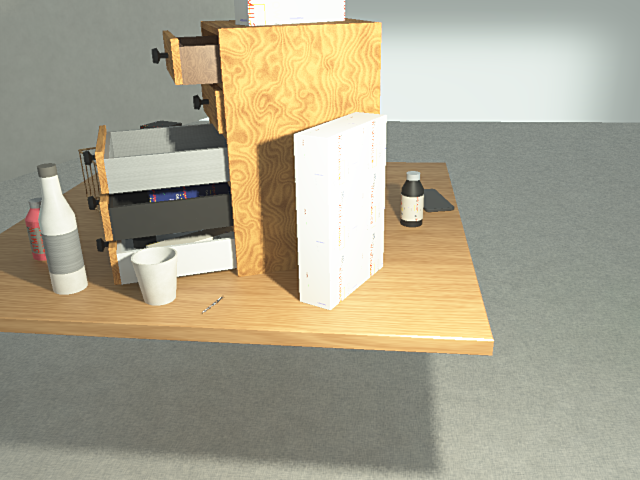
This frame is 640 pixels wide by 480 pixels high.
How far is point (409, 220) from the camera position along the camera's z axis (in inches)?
53.22

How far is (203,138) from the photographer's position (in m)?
1.257

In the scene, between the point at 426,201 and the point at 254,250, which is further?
the point at 426,201

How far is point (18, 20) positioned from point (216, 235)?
3.538 metres

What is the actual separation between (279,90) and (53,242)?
1.546ft

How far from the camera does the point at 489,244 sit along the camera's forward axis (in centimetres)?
289.9

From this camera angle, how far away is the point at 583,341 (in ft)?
6.914

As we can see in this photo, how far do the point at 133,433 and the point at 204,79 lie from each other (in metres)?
1.130

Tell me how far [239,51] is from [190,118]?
4827 mm

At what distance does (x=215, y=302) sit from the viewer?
1.043 m

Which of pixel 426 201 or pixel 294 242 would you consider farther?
pixel 426 201

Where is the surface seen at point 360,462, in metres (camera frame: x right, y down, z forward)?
(0.107, 0.586, 1.595)

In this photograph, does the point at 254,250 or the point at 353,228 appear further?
the point at 254,250

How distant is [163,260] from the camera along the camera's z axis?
42.43 inches

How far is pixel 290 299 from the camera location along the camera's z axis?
1.057 meters

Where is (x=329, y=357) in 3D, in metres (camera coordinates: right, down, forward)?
(0.032, 0.397, 2.047)

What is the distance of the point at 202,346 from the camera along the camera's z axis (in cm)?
212.5
